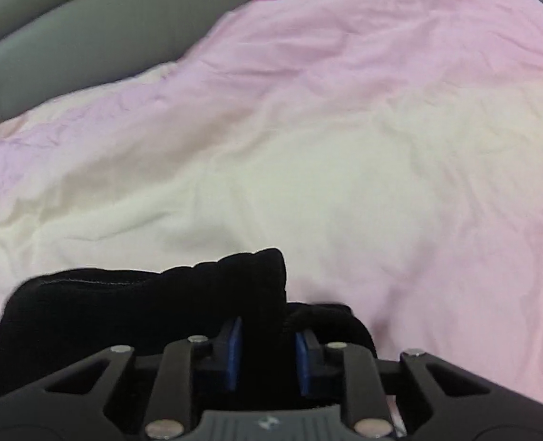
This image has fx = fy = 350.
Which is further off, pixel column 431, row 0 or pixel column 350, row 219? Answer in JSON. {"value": "pixel column 431, row 0"}
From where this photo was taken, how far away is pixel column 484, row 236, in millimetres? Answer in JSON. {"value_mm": 265}
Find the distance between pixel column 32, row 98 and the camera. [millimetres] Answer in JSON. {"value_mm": 874}
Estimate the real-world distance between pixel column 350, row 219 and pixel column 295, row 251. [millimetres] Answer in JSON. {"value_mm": 59}
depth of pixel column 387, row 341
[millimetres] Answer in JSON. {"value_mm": 238}
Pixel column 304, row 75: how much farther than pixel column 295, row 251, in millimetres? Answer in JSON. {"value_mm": 134}
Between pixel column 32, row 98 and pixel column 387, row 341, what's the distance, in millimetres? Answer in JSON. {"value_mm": 1144}
